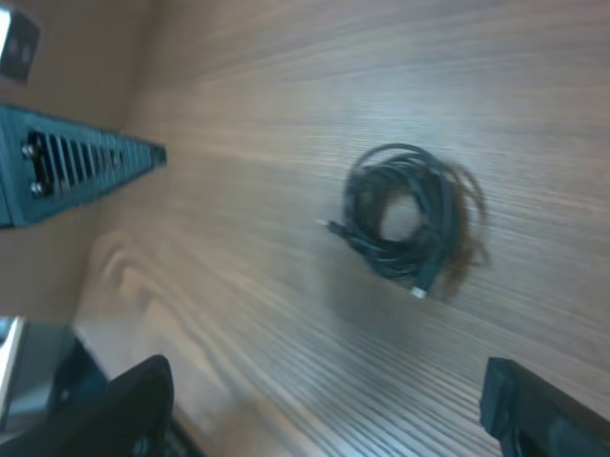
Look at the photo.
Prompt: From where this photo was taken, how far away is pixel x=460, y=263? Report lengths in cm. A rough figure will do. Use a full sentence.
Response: The range from the camera to pixel x=460, y=263 is 30 cm.

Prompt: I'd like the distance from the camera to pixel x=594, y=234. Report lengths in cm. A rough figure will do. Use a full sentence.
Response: In this image, the depth of pixel x=594, y=234 is roughly 24 cm.

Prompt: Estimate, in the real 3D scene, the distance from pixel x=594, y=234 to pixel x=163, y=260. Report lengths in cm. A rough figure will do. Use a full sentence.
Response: Measured point to point, pixel x=594, y=234 and pixel x=163, y=260 are 57 cm apart.

